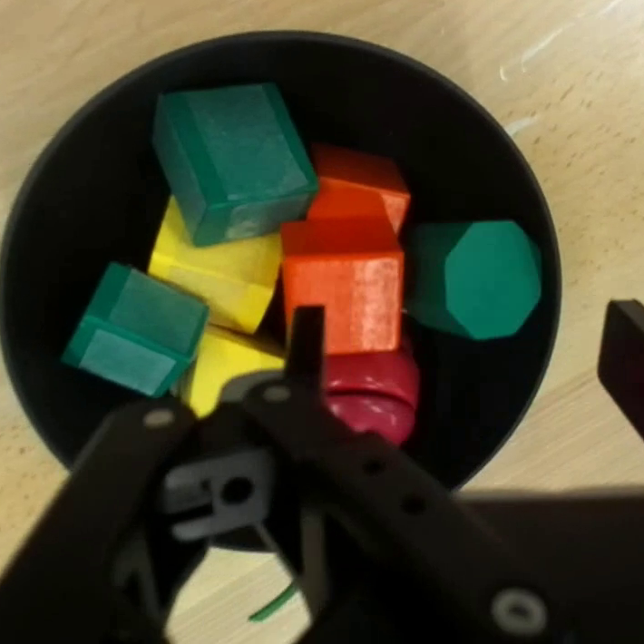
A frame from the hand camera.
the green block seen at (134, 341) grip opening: 0.03 m
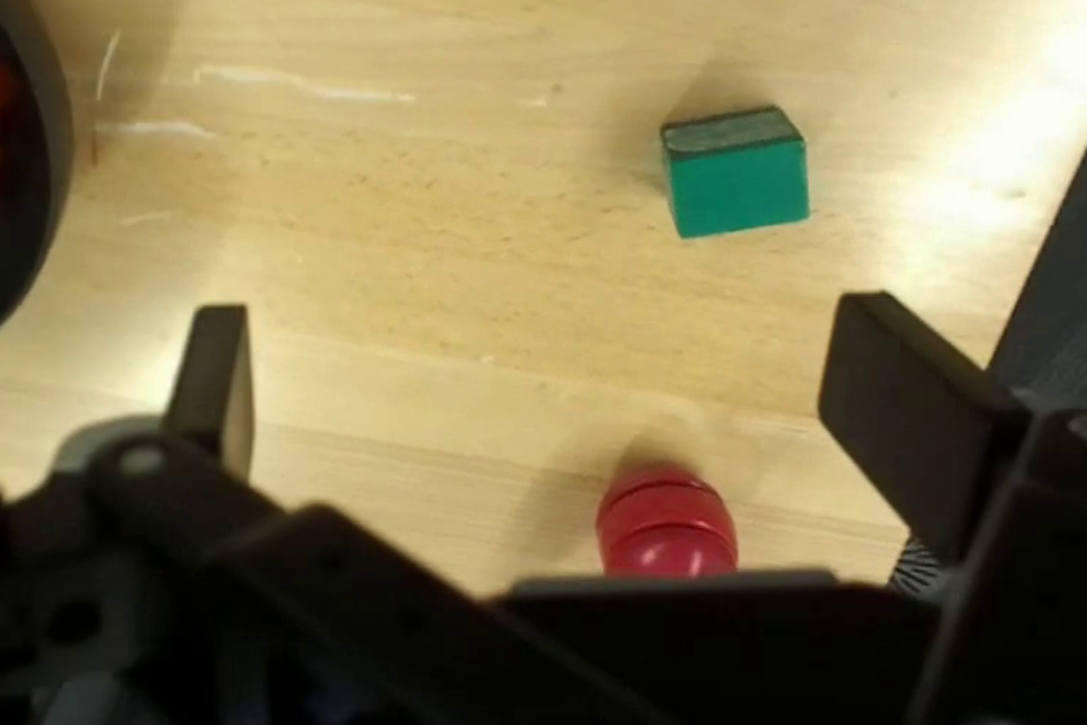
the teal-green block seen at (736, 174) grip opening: 0.04 m
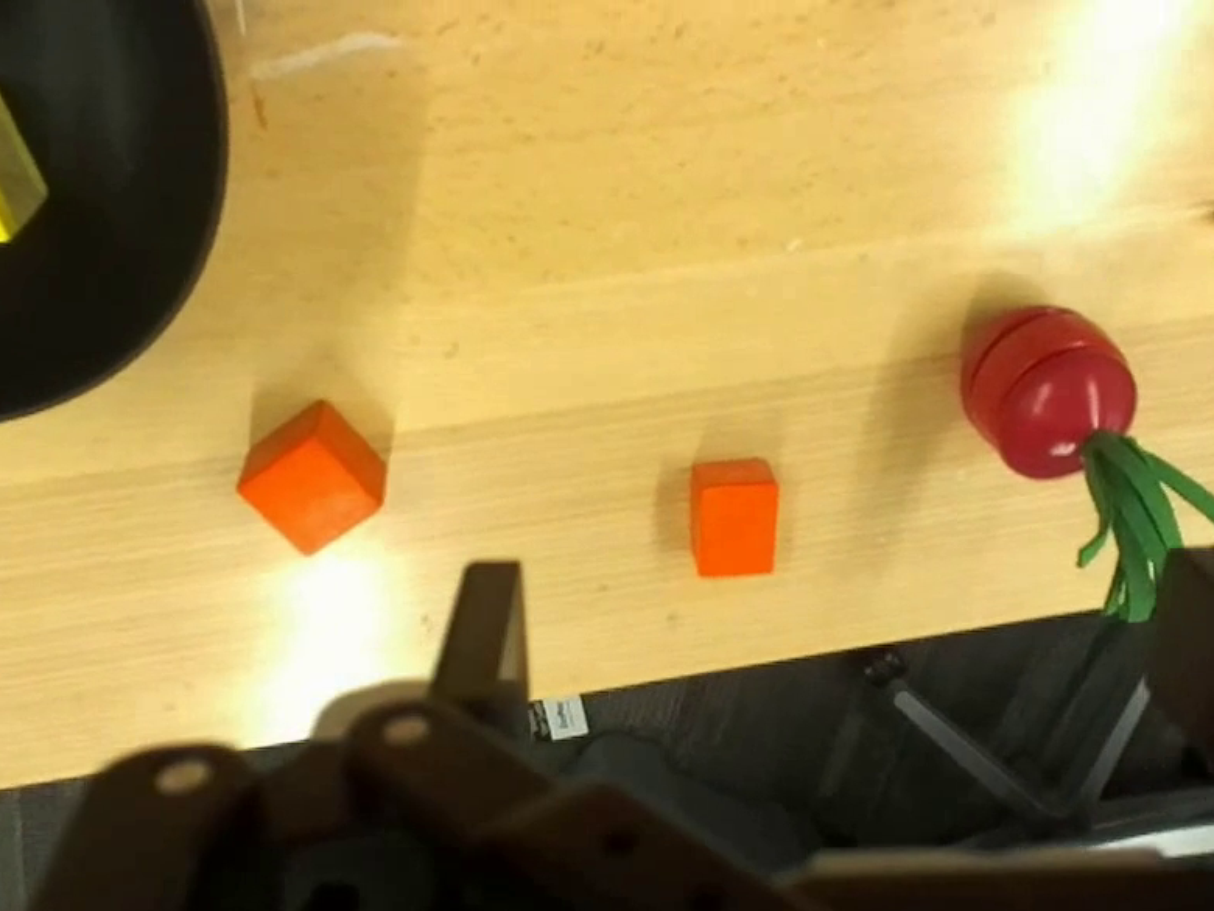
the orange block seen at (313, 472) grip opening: 0.04 m
